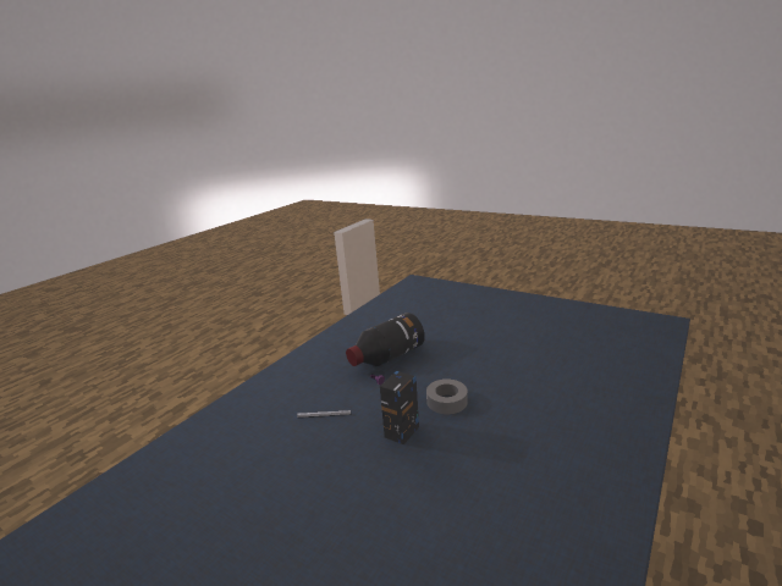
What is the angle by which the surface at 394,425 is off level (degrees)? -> 90 deg
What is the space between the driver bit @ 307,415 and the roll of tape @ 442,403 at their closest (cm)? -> 10.7 cm
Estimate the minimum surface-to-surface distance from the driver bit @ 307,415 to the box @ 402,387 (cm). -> 6.7 cm
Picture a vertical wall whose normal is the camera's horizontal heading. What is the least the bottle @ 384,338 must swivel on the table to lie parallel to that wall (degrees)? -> 40 deg
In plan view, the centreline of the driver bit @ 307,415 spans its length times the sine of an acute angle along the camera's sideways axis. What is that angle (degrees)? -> 88 deg
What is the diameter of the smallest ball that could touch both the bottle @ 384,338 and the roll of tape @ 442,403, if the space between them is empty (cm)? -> 9.7 cm
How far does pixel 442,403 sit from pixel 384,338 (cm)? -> 15.5 cm
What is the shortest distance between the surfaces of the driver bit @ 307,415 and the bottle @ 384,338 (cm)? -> 9.2 cm
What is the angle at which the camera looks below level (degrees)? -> 23 deg
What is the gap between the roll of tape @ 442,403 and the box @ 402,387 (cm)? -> 3.9 cm
